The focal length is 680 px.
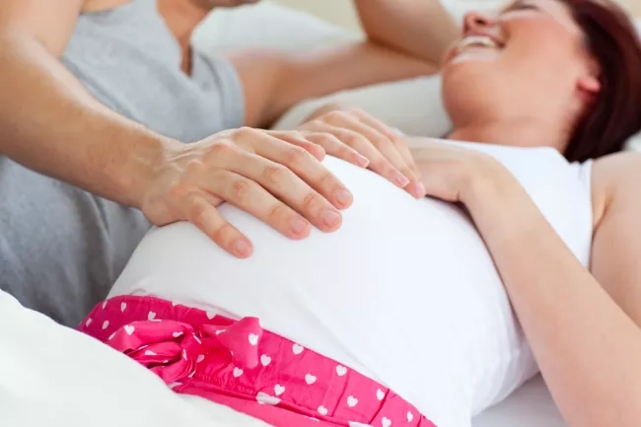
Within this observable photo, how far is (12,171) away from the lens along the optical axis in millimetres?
957

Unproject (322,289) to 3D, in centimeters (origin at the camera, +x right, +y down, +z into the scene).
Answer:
(0, 7, 65)

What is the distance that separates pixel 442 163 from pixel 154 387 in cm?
46

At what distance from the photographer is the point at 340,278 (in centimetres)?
66

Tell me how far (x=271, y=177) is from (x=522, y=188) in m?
0.31

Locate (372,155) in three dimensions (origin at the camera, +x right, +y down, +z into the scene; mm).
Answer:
(62, -70, 818)

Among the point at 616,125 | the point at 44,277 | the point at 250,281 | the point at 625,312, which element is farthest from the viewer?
the point at 616,125

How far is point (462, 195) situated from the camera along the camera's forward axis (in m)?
0.82

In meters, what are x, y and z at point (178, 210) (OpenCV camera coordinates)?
(-0.15, 0.00, 0.73)

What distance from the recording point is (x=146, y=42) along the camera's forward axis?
46.6 inches

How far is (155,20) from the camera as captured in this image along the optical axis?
122 centimetres

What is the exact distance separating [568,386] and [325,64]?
3.16ft

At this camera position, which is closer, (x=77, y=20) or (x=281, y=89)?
(x=77, y=20)

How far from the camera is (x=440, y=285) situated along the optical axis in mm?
703

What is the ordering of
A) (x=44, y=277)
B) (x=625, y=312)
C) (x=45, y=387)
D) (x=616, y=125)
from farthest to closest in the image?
(x=616, y=125), (x=44, y=277), (x=625, y=312), (x=45, y=387)

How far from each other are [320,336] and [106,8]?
780mm

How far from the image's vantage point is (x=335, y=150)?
810 mm

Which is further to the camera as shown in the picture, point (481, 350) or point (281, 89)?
point (281, 89)

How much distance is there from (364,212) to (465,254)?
133 millimetres

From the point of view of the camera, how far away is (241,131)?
77 cm

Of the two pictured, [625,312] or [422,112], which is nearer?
[625,312]

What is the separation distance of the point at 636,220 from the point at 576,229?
72mm

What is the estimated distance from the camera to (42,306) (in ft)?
3.14
